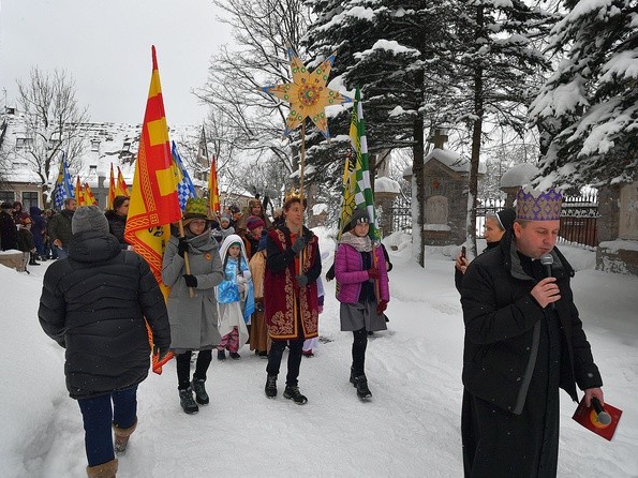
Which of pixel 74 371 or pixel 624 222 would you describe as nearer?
pixel 74 371

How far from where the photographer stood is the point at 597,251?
36.2ft

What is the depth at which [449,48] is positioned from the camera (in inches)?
455

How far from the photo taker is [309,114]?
16.4 feet

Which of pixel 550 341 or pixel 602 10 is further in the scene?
pixel 602 10

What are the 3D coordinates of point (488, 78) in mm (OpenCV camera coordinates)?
(4528, -4283, 11474)

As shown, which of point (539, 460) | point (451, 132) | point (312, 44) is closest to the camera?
point (539, 460)

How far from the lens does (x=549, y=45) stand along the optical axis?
656 cm

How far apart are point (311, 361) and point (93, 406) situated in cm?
348

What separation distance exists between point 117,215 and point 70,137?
89.0ft

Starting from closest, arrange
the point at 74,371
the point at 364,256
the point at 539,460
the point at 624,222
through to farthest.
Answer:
the point at 539,460 → the point at 74,371 → the point at 364,256 → the point at 624,222

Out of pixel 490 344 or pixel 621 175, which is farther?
pixel 621 175

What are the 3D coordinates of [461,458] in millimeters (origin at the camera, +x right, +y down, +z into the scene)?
(1198, 1841, 3610)

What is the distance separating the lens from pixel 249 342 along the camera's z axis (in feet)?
21.0

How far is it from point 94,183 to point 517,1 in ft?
144

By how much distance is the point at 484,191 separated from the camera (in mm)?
50066

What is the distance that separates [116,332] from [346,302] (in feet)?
8.26

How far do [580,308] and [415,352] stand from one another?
3.75 m

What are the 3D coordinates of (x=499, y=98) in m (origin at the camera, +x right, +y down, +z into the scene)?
(4.83, -3.78, 11.51)

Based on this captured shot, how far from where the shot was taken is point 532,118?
6514 mm

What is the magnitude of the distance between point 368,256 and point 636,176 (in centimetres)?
857

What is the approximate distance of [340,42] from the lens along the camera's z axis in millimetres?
11672

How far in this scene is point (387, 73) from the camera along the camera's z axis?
37.8ft
